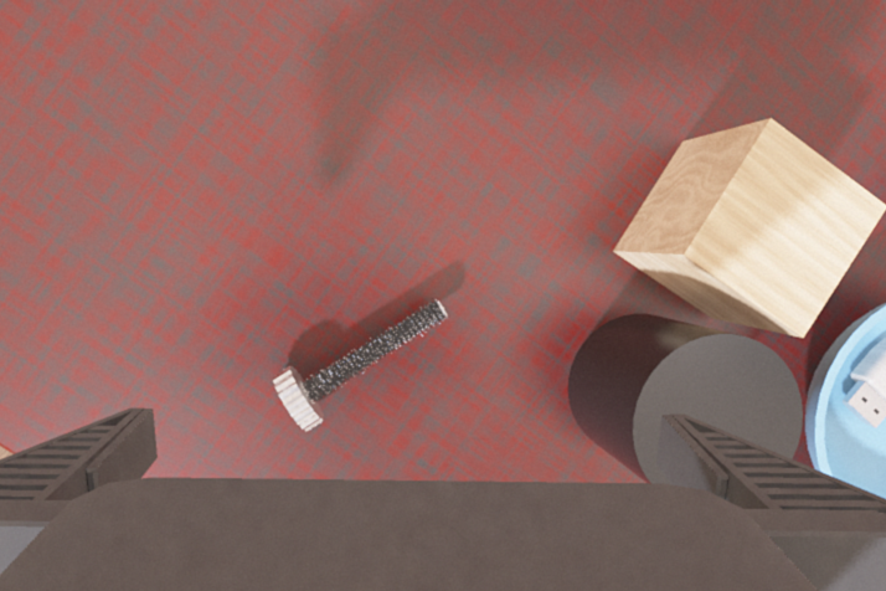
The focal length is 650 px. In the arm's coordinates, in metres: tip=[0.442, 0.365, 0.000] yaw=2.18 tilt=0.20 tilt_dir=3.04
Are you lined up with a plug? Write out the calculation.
Plug: pixel (885, 381)
Going straight down, the gripper lands at: (378, 367)
Offset right in the image ≈ 0.164 m
Offset up in the image ≈ -0.004 m
Image right, in the arm's axes = (cos(yaw), sin(yaw)) = (cos(2.18), sin(2.18)) = (-0.572, 0.820)
Image up, in the arm's axes = (-sin(yaw), cos(yaw)) = (-0.820, -0.572)
Move = offset right × image right + offset up × image up = 0.164 × (-0.572, 0.820) + (-0.004) × (-0.820, -0.572) = (-0.091, 0.137) m
Target = tip + move = (0.442, 0.365) + (-0.091, 0.137) = (0.351, 0.502) m
Distance to move = √((-0.091)² + 0.137²) = 0.164 m
Lined up (within 0.02 m)? 0.164 ≥ 0.02, so no
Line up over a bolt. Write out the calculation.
Bolt: pixel (325, 381)
Going straight down, the gripper lands at: (378, 367)
Offset right in the image ≈ -0.016 m
Offset up in the image ≈ -0.002 m
Image right, in the arm's axes = (cos(yaw), sin(yaw)) = (cos(2.18), sin(2.18)) = (-0.572, 0.820)
Image up, in the arm's axes = (-sin(yaw), cos(yaw)) = (-0.820, -0.572)
Move = offset right × image right + offset up × image up = -0.016 × (-0.572, 0.820) + (-0.002) × (-0.820, -0.572) = (0.011, -0.012) m
Target = tip + move = (0.442, 0.365) + (0.011, -0.012) = (0.453, 0.353) m
Distance to move = √(0.011² + (-0.012)²) = 0.016 m
Lined up already (within 0.02 m)? 0.016 < 0.02, so yes
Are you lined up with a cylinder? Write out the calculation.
Cylinder: pixel (680, 379)
Going straight down, the gripper lands at: (378, 367)
Offset right in the image ≈ 0.074 m
Offset up in the image ≈ 0.005 m
Image right, in the arm's axes = (cos(yaw), sin(yaw)) = (cos(2.18), sin(2.18)) = (-0.572, 0.820)
Image up, in the arm's axes = (-sin(yaw), cos(yaw)) = (-0.820, -0.572)
Move = offset right × image right + offset up × image up = 0.074 × (-0.572, 0.820) + 0.005 × (-0.820, -0.572) = (-0.046, 0.058) m
Target = tip + move = (0.442, 0.365) + (-0.046, 0.058) = (0.396, 0.423) m
Distance to move = √((-0.046)² + 0.058²) = 0.074 m
Lined up (within 0.02 m)? 0.074 ≥ 0.02, so no
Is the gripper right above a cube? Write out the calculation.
Cube: pixel (751, 227)
Going straight down, the gripper lands at: (378, 367)
Offset right in the image ≈ 0.094 m
Offset up in the image ≈ 0.044 m
Image right, in the arm's axes = (cos(yaw), sin(yaw)) = (cos(2.18), sin(2.18)) = (-0.572, 0.820)
Image up, in the arm's axes = (-sin(yaw), cos(yaw)) = (-0.820, -0.572)
Move = offset right × image right + offset up × image up = 0.094 × (-0.572, 0.820) + 0.044 × (-0.820, -0.572) = (-0.090, 0.052) m
Target = tip + move = (0.442, 0.365) + (-0.090, 0.052) = (0.352, 0.417) m
Distance to move = √((-0.090)² + 0.052²) = 0.104 m
Lined up (within 0.02 m)? 0.104 ≥ 0.02, so no
